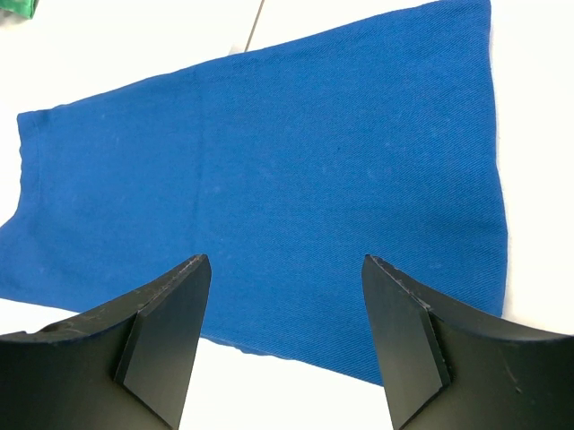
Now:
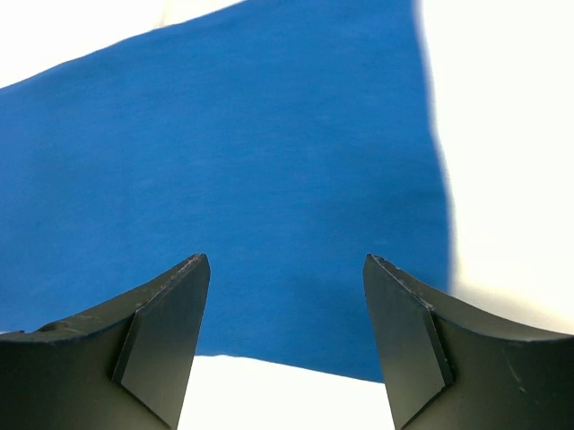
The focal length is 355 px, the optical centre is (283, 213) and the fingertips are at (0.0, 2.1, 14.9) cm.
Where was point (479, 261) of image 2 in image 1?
[532, 294]
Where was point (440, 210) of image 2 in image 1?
[495, 241]
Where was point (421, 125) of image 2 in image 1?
[483, 158]
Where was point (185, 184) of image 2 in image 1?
[251, 194]
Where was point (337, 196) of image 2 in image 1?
[394, 218]
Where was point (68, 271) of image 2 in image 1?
[136, 263]
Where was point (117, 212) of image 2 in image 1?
[185, 213]
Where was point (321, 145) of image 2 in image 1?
[382, 169]
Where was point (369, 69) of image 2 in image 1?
[435, 103]
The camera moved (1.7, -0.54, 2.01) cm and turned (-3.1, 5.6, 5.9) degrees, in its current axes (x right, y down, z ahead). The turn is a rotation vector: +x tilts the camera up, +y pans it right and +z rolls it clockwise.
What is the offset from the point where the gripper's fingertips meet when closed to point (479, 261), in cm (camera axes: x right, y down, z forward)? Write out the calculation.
In image 1: (532, 294)
Lens distortion: small, but there's too little parallax to triangulate reliably
Depth by eye ≈ 20.7 cm
Right of the camera = (x - centre x) · depth / focal length = (479 - 283) · 20.7 / 355 = 11.4 cm
Down from the camera = (y - centre y) · depth / focal length = (261 - 213) · 20.7 / 355 = 2.8 cm
Offset = (right, down, depth) - fingertips = (11.4, 2.8, 20.7) - (0.0, 2.1, 14.9) = (11.4, 0.7, 5.8) cm
If I closed now, would that point be between the fingertips? no
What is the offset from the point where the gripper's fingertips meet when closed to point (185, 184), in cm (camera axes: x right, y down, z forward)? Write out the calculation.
In image 1: (251, 194)
Lens distortion: small
With the camera's turn undone = (251, 194) rotated by (3.1, -5.6, -5.9) degrees = (213, 180)
Parallax in x = 213 - 185 = 28 px
Pixels from centre = 213 - 283 = -70 px
Depth = (focal length · move right - pixels from centre · move ahead) / parallax = (355 · 1.7 - (-70) · 2.01) / 28 = (603.5 - (-140.7)) / 28 = 744.2 / 28 = 26.6 cm
Right of the camera = (x - centre x) · depth / focal length = (185 - 283) · 26.6 / 355 = -7.3 cm
Down from the camera = (y - centre y) · depth / focal length = (184 - 213) · 26.6 / 355 = -2.2 cm
Offset = (right, down, depth) - fingertips = (-7.3, -2.2, 26.6) - (0.0, 2.1, 14.9) = (-7.3, -4.3, 11.7) cm
If I closed now, would that point be between the fingertips? no
